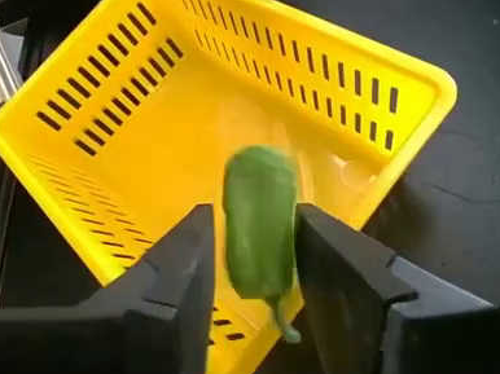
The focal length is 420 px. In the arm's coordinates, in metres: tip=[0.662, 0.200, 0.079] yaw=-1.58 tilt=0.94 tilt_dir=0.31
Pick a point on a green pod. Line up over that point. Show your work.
Green pod: pixel (261, 220)
Going straight down, the gripper lands at: (262, 221)
Offset right in the picture ≈ 0.002 m
Offset up in the picture ≈ -0.003 m
Picture right, in the arm's axes = (cos(yaw), sin(yaw)) = (cos(-1.58), sin(-1.58)) = (-0.009, -1.000)
Picture up, in the arm's axes = (-sin(yaw), cos(yaw)) = (1.000, -0.009)
Move = offset right × picture right + offset up × picture up = 0.002 × (-0.009, -1.000) + (-0.003) × (1.000, -0.009) = (-0.003, -0.002) m
Goal = tip + move = (0.662, 0.200) + (-0.003, -0.002) = (0.659, 0.198) m
Distance to move = √((-0.003)² + (-0.002)²) = 0.004 m
Lined up already (within 0.02 m)? 0.004 < 0.02, so yes
